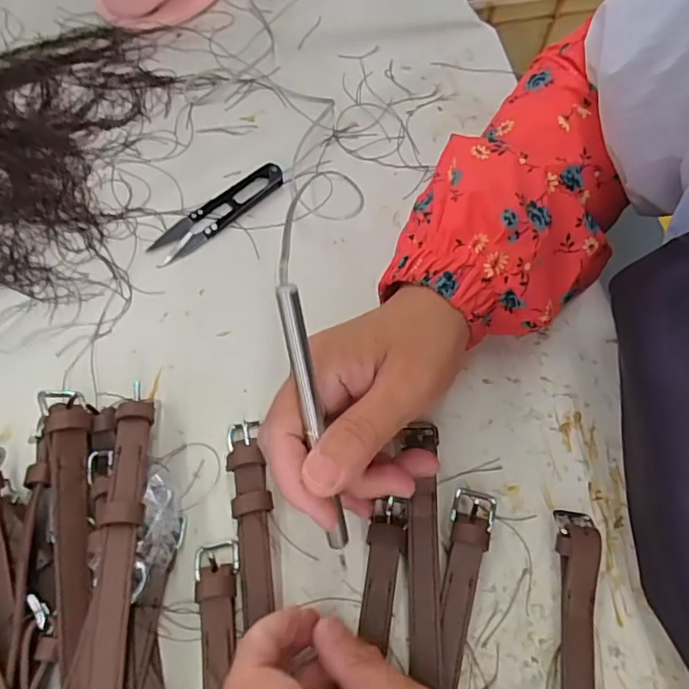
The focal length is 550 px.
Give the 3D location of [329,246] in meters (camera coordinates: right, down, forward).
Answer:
(-0.010, -0.066, 0.368)

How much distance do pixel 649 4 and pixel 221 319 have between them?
11.49 inches

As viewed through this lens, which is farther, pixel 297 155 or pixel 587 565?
pixel 297 155

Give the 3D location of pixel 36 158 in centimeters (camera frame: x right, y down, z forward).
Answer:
(-21.2, -12.9, 39.4)

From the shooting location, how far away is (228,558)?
29.4cm

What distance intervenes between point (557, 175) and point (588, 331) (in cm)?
9.6

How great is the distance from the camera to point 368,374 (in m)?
0.244

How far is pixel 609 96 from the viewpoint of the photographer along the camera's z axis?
27.7cm

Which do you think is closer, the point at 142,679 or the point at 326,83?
the point at 142,679

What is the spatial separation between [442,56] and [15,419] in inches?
15.41

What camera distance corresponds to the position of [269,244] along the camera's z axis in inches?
14.62

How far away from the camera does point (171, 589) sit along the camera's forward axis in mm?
286

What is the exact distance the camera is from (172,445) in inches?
12.62

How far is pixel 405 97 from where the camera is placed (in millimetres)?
411

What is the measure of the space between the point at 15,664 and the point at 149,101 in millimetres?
357

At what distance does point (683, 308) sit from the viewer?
8.95 inches

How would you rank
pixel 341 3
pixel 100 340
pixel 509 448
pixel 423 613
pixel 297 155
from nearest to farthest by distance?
pixel 423 613, pixel 509 448, pixel 100 340, pixel 297 155, pixel 341 3

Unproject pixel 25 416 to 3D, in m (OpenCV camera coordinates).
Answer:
(-0.181, 0.040, 0.329)

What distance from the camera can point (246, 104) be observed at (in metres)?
0.415

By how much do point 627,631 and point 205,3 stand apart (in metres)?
0.514

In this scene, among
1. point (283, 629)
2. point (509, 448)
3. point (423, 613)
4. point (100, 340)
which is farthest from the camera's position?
point (100, 340)

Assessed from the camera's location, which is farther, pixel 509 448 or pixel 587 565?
pixel 509 448

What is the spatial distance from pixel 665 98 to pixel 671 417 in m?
0.152
